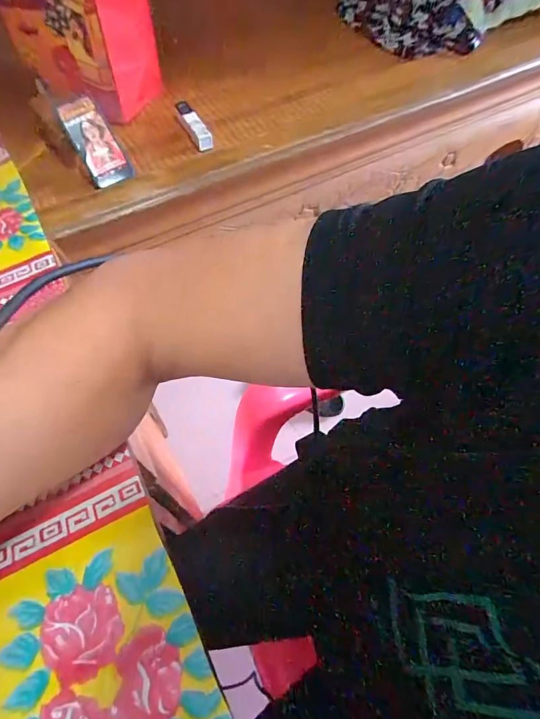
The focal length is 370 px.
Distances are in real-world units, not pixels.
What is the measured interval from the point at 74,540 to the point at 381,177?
3.396 feet

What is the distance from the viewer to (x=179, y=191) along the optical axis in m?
0.71

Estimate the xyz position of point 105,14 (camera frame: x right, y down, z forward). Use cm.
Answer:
(-31.2, -63.3, 70.2)

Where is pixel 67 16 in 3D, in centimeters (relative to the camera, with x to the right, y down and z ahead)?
(-36.2, -59.6, 65.7)

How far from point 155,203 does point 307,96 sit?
1.410 ft

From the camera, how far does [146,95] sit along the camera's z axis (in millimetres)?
871

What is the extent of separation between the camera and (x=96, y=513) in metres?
0.17

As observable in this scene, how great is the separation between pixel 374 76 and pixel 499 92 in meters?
0.30

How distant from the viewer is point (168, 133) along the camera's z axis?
30.60 inches

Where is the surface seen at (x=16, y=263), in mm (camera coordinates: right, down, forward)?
(-190, -71, 261)

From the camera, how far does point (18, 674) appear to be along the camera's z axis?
0.452ft

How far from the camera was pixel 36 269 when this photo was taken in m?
0.26

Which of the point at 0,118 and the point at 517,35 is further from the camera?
the point at 517,35

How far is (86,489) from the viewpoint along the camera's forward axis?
0.18 metres

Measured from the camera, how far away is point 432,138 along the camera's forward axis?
0.97 metres

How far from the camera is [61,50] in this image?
0.69 metres

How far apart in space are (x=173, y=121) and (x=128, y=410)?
2.674 ft

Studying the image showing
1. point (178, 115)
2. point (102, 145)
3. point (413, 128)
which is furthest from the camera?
point (413, 128)

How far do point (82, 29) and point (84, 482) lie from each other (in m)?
0.84

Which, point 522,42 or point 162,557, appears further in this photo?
point 522,42

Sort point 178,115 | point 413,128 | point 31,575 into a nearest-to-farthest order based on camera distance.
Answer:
point 31,575, point 178,115, point 413,128

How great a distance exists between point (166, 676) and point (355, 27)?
1.31 m
